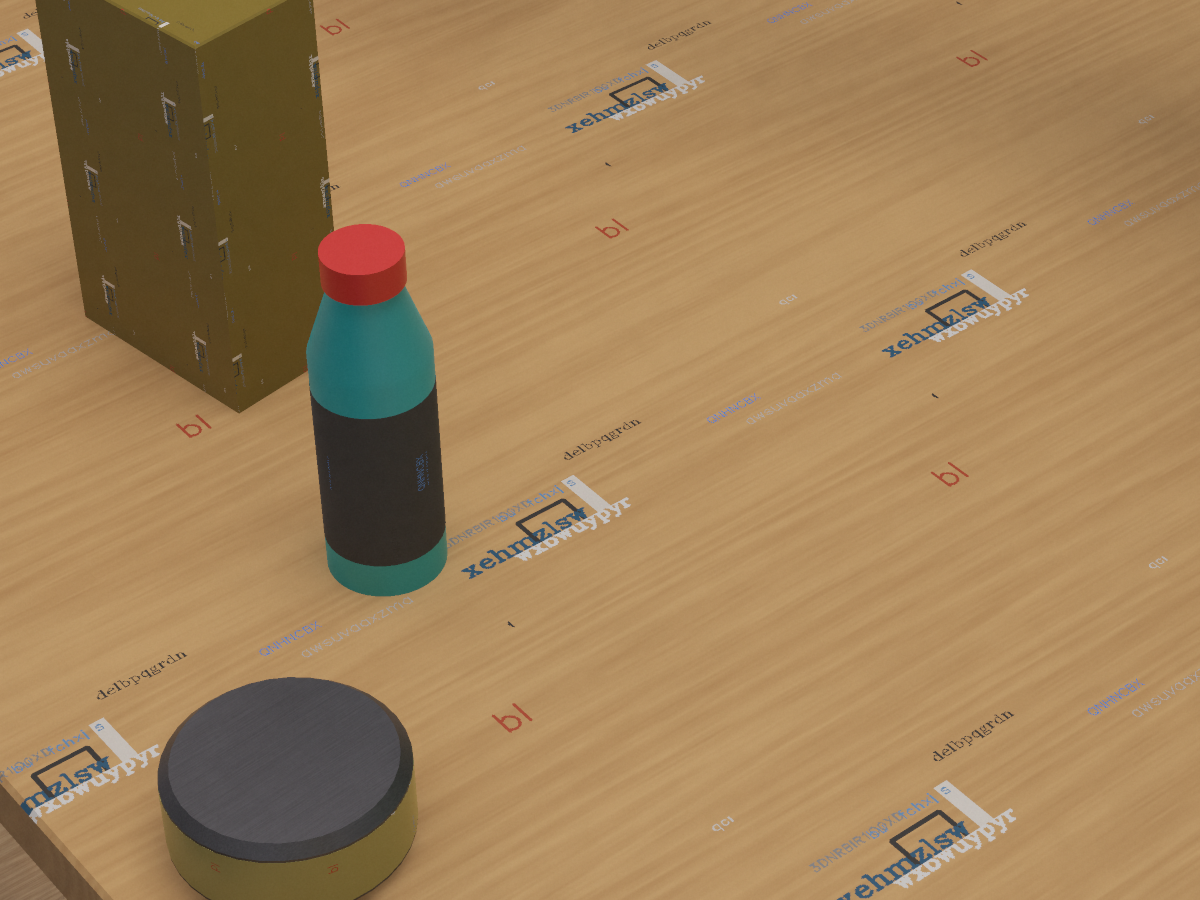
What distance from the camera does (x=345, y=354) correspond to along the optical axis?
1058 mm

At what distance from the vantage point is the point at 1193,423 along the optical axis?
1.193 m

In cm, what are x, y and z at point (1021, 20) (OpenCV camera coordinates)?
(19.6, -20.0, 142.2)

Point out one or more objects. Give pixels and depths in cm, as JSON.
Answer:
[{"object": "bottle", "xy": [375, 418], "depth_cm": 107.0}]

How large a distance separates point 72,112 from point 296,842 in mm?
343

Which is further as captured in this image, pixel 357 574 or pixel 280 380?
pixel 280 380

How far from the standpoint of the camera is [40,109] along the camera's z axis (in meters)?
1.379

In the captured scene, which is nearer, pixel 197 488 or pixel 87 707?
pixel 87 707

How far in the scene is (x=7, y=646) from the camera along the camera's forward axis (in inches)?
43.60

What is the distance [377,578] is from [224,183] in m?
0.160

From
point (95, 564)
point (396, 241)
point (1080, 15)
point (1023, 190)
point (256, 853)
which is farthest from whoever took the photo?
point (1080, 15)

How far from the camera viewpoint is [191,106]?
1.120 metres

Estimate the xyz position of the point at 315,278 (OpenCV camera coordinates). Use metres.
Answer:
(-0.112, -0.068, 1.206)

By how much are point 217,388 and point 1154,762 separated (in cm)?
39.9

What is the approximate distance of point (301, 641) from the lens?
1.107 m

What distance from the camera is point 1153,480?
116.7cm

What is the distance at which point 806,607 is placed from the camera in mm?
1115
